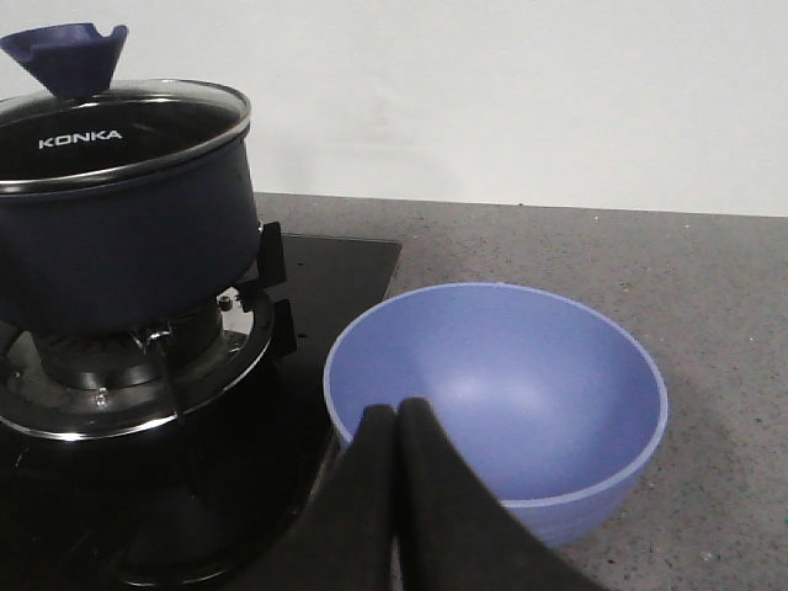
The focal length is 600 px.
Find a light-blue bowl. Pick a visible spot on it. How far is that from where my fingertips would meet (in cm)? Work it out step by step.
Where the fingertips would meet: pixel (402, 446), depth ≈ 11.7 cm
Light-blue bowl: pixel (546, 394), depth ≈ 33.5 cm
Ahead = object depth − fingertip depth = 33.5 − 11.7 = 21.8 cm
Right of the fingertips ≈ 8.1 cm
Down from the fingertips ≈ 3.0 cm
Distance = √(ahead² + right² + down²) = √(21.8² + 8.1² + 3.0²) = 23.4 cm
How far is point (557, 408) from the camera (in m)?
0.329
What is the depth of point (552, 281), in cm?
47.2
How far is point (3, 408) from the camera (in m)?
0.341
